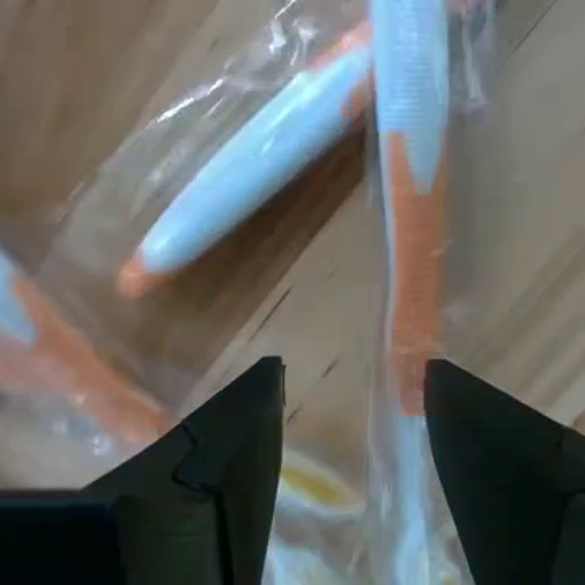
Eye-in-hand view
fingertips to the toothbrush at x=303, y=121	0.4 in left / 2.1 in up / 0.5 in forward.
